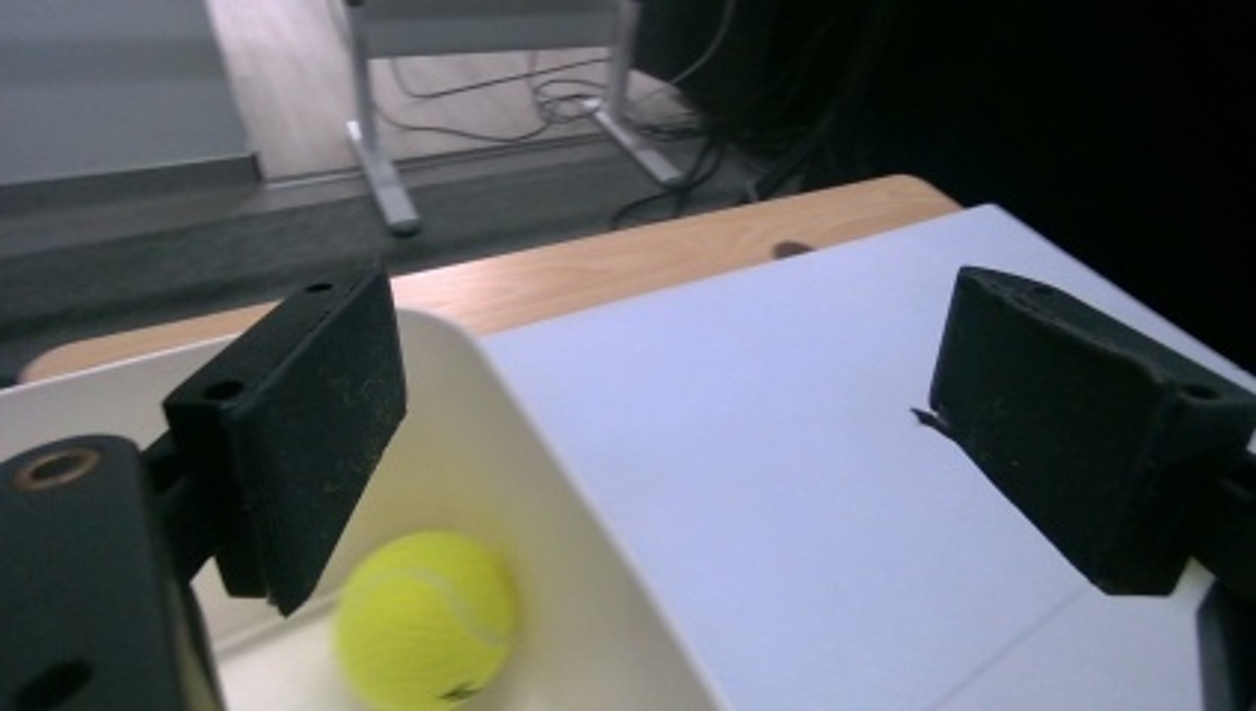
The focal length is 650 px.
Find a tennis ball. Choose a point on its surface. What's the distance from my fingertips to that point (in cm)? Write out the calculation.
Where the fingertips would meet: at (655, 327), depth ≈ 10.8 cm
Tennis ball: at (425, 608), depth ≈ 22.9 cm
Ahead = object depth − fingertip depth = 22.9 − 10.8 = 12.1 cm
Right of the fingertips ≈ -7.7 cm
Down from the fingertips ≈ 9.5 cm
Straight-line distance = √(ahead² + right² + down²) = √(12.1² + (-7.7)² + 9.5²) = 17.2 cm
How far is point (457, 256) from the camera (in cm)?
150.9
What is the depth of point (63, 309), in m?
1.207
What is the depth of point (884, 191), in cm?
69.5
